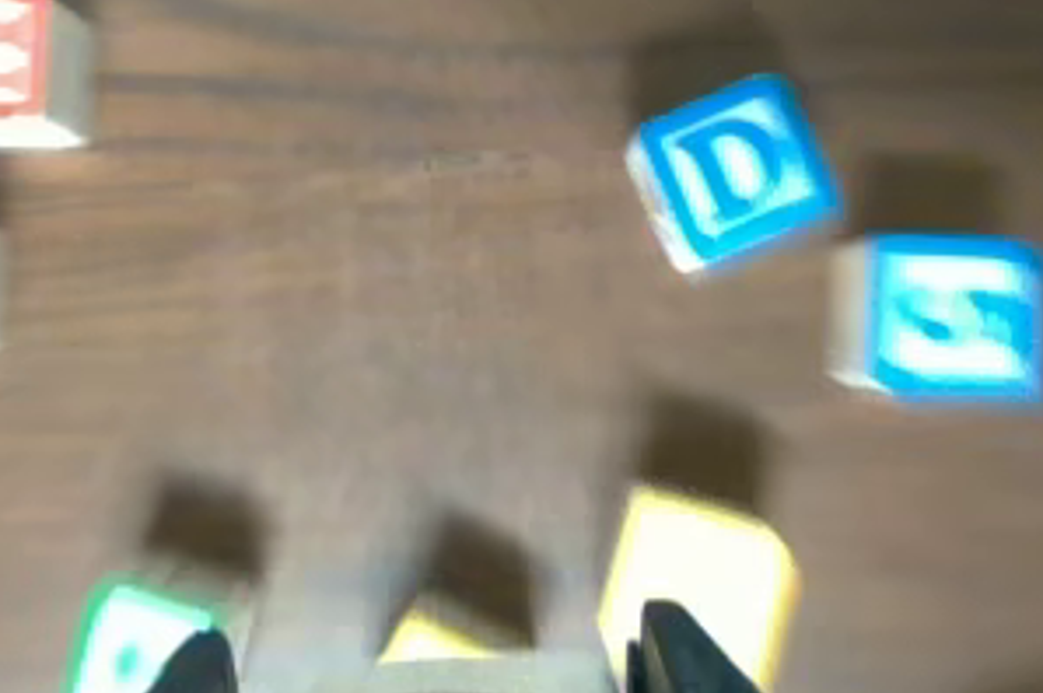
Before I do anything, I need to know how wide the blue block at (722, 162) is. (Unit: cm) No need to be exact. ~3cm
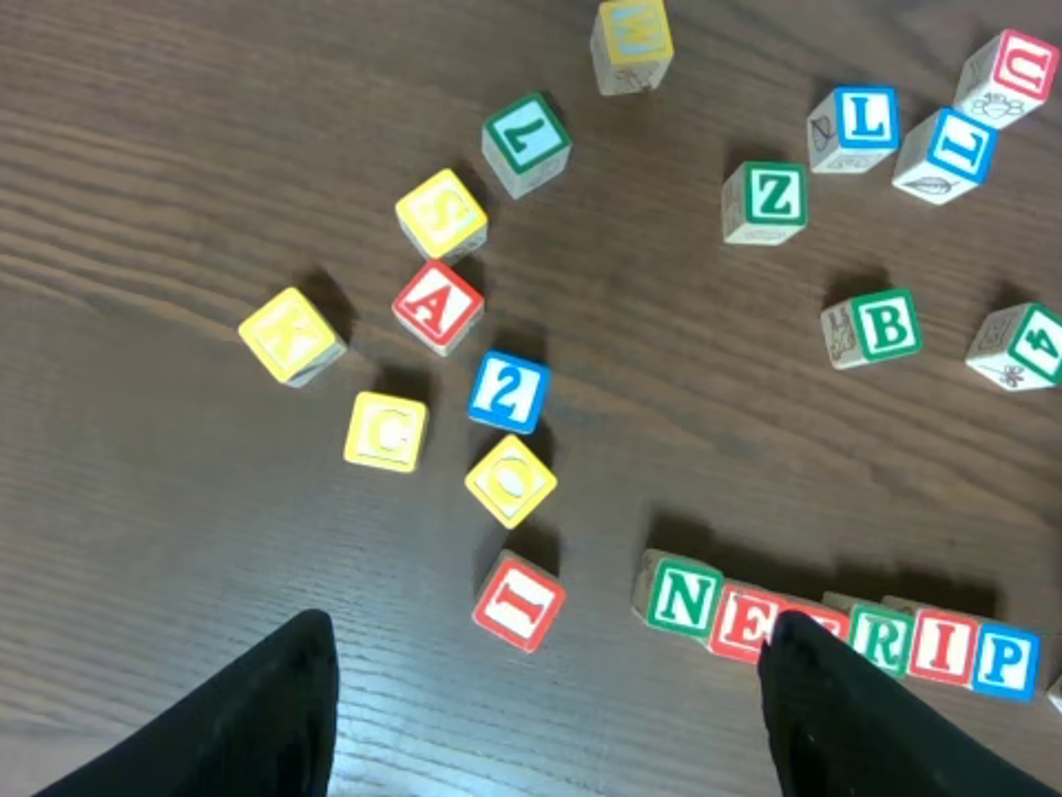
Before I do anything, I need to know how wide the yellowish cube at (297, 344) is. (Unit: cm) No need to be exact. ~3cm
